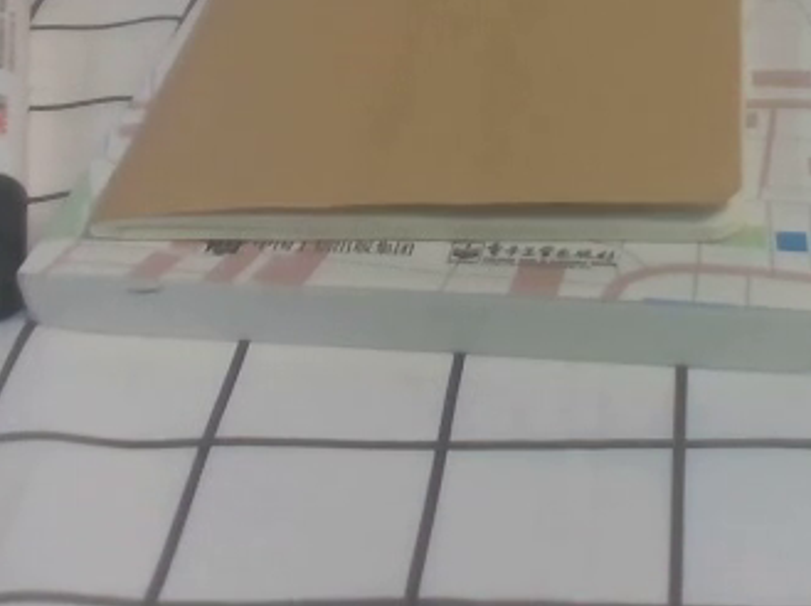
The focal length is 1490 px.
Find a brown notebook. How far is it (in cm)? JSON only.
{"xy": [469, 28], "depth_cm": 37.1}
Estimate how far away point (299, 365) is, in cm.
32.0
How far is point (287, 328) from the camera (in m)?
0.323
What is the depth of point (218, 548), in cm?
28.3
